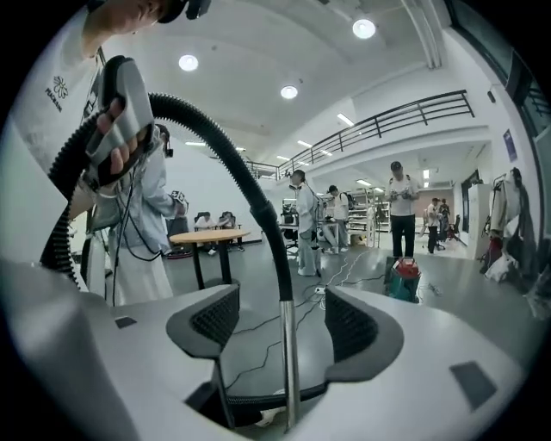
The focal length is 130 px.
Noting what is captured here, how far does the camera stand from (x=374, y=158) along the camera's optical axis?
269.3 cm

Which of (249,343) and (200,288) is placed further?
(200,288)

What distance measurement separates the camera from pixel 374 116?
249.1 cm

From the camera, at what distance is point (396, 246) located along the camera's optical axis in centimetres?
174.0

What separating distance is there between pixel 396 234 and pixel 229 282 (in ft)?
8.762

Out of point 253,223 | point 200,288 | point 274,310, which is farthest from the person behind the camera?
point 253,223

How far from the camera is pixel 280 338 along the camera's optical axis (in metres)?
0.798

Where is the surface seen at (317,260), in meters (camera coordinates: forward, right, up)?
(2.011, 0.608, -0.599)

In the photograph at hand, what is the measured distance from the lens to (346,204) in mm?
3063

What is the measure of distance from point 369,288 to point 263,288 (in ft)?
4.402

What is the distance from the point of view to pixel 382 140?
2329mm

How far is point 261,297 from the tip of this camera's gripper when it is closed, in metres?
1.524

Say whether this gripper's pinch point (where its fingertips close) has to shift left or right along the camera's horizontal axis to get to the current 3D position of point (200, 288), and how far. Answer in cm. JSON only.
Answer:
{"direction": "left", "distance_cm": 103.0}

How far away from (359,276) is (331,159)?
3.490 meters

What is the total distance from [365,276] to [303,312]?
1.184 m

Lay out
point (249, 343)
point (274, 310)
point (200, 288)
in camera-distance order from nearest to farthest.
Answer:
point (249, 343) → point (274, 310) → point (200, 288)

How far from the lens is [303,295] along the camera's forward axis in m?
1.387

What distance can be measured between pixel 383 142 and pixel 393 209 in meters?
1.958

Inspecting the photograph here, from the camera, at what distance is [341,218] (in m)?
3.028

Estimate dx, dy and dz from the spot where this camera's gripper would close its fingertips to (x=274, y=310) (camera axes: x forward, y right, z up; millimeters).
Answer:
(1040, -44, -807)

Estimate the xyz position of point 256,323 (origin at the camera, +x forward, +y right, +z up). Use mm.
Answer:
(970, -197, -877)

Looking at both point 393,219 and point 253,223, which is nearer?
point 393,219

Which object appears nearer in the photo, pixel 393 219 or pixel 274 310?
pixel 274 310

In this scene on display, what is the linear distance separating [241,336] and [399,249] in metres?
2.501

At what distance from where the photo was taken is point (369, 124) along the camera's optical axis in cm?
264.4

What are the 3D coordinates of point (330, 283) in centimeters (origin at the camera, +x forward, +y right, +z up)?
(158.8, 67.7, -80.8)

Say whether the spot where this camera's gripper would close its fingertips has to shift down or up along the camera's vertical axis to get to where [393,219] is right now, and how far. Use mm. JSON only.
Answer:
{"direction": "up", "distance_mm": 119}
